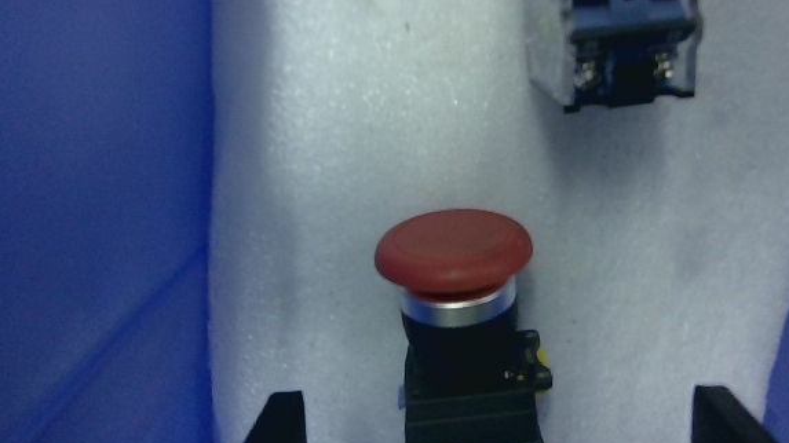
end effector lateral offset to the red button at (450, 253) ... 11 millimetres to the left
